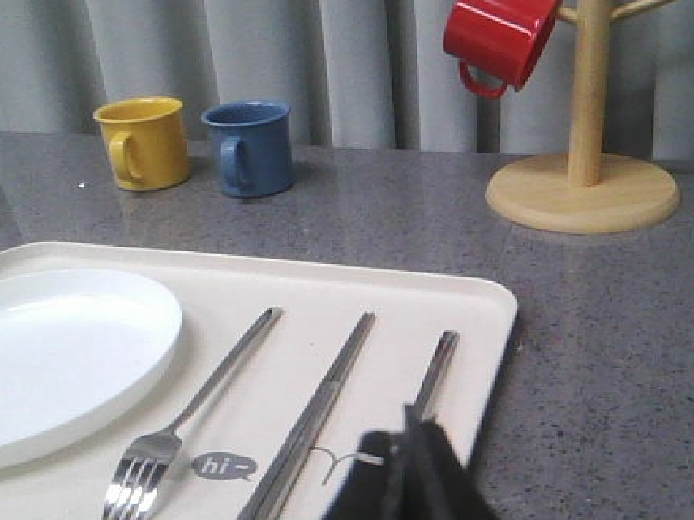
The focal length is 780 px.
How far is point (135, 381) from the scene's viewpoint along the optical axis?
39.5cm

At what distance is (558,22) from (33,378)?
1.617 feet

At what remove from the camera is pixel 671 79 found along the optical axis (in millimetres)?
653

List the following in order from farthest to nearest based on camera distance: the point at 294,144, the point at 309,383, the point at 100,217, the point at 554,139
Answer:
the point at 294,144
the point at 554,139
the point at 100,217
the point at 309,383

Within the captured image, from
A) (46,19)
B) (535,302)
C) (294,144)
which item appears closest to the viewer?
(535,302)

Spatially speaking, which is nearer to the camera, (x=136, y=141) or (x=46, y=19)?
(x=136, y=141)

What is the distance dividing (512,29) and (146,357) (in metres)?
0.332

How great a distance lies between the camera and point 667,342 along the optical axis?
1.397ft

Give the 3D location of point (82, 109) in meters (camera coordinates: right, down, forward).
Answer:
(-0.301, -0.171, 0.919)

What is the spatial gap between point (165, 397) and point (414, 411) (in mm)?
133

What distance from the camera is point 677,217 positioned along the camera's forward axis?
1.864ft

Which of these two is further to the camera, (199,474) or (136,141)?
(136,141)

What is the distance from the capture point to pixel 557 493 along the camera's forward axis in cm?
33.1

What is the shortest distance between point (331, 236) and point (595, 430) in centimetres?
28.0

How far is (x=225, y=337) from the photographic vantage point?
0.467 meters

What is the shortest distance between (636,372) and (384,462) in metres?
0.338

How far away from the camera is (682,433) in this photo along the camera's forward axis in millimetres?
358

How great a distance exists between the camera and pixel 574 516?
1.047 ft

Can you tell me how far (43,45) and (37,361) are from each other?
20.68 inches

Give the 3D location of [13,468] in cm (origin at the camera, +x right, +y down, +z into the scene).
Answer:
(-15.7, 9.9, 37.9)

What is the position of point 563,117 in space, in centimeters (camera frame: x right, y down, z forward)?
(19.7, -13.0, 70.3)

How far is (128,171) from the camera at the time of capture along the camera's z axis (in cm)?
70.2
